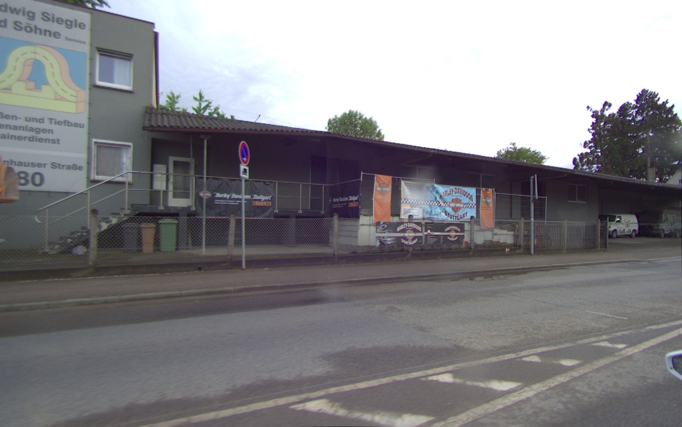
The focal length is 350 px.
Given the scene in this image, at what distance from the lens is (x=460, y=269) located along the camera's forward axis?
1041cm

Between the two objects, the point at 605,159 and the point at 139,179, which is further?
the point at 605,159

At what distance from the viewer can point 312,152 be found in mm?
16371

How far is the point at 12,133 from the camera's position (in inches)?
441

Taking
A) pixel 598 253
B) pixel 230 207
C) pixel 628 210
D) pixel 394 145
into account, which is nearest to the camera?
pixel 230 207

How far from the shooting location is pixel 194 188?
14.3 metres

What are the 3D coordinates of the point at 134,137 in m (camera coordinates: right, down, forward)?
(-7.69, -2.78, 12.85)

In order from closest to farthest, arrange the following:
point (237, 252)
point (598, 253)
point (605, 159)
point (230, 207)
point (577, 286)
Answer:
point (577, 286)
point (237, 252)
point (230, 207)
point (598, 253)
point (605, 159)

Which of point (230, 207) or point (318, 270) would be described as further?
point (230, 207)

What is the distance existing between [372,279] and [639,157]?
6425cm

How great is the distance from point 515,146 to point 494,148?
325cm

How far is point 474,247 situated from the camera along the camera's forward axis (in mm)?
13750

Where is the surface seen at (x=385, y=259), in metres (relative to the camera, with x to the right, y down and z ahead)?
(1.36, 1.36, 11.36)

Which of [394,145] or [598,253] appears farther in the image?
[598,253]

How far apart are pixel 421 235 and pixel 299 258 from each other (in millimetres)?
5709

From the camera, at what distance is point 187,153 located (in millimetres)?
14126

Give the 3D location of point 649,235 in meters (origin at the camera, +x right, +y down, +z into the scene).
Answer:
(24.66, 1.46, 28.16)

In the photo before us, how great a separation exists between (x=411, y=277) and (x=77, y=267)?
7945mm

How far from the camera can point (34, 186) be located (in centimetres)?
1148

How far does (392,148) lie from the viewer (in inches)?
649

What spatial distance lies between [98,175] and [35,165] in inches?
67.8

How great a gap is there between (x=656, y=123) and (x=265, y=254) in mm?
69848

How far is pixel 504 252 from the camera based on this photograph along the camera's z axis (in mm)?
14606
